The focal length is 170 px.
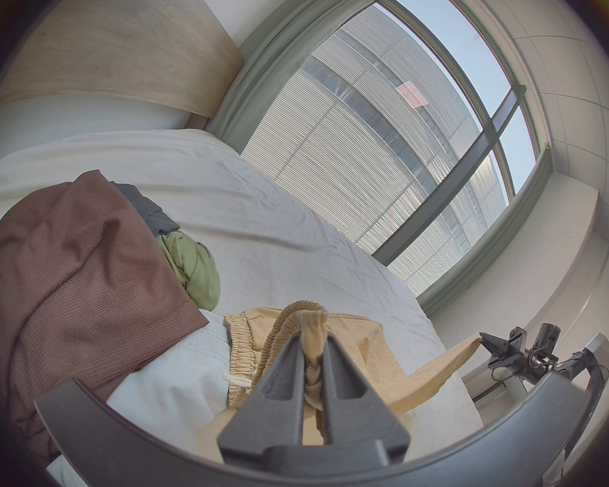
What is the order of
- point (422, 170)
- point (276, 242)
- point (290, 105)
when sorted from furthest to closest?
1. point (422, 170)
2. point (290, 105)
3. point (276, 242)

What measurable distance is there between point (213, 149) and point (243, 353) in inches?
32.22

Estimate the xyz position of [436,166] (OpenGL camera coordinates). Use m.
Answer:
(1.065, 0.628, -1.105)

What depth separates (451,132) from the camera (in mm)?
966

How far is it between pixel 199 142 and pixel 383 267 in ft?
4.459

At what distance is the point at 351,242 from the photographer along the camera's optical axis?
1122mm

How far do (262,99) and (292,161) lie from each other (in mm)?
417

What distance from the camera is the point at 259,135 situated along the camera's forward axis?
0.961 metres

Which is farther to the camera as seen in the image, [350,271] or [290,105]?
[290,105]

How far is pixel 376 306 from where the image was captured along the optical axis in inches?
23.32

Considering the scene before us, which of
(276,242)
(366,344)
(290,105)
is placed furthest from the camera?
(290,105)

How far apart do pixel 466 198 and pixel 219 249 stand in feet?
5.973

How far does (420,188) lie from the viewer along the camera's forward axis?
1188 millimetres

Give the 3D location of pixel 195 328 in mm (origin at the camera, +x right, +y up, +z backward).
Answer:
(-118, -91, -155)

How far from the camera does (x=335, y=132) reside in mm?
986

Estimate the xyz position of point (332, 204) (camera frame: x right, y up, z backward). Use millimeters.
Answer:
(196, 276, -1206)

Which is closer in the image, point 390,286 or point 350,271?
point 350,271

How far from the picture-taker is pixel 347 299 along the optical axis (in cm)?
49.1

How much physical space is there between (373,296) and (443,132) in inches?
55.29

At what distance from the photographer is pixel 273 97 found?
773 mm

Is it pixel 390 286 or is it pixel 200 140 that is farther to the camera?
pixel 390 286

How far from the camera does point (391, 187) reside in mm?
1172

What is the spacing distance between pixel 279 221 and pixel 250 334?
1.407 ft
